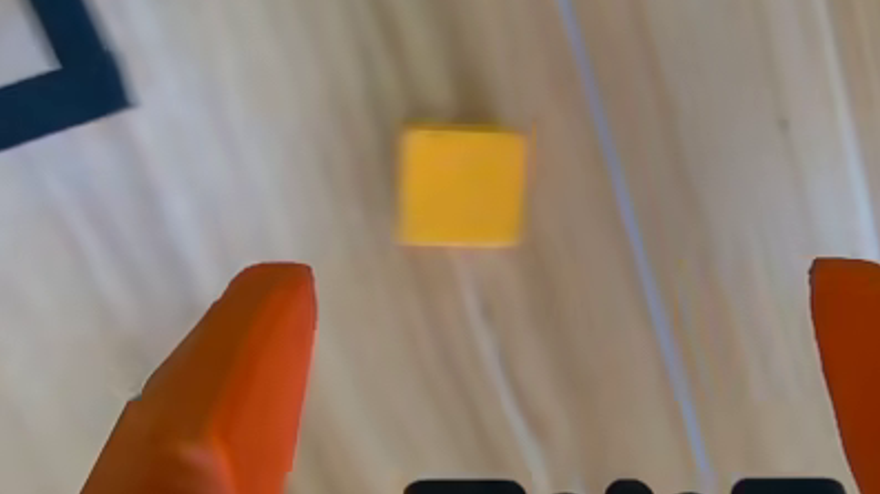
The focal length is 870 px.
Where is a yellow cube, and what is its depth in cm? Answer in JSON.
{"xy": [459, 169], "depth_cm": 28.0}
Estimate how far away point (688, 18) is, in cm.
32.6
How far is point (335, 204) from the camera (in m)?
0.314
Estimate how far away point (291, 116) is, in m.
0.304
